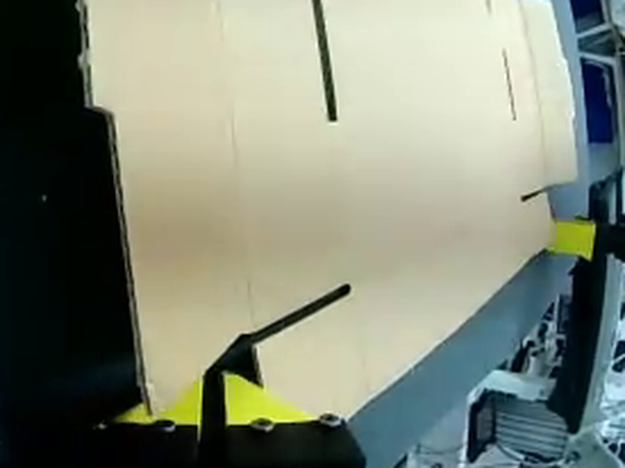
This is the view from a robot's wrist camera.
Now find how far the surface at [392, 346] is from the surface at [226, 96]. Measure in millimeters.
Approximately 103 millimeters.
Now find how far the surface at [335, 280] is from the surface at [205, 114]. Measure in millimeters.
Approximately 60 millimeters.
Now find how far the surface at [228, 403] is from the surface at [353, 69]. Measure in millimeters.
Approximately 98 millimeters.
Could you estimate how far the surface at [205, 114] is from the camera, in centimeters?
Approximately 9.3 centimeters.
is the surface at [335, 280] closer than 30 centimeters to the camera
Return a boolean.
True
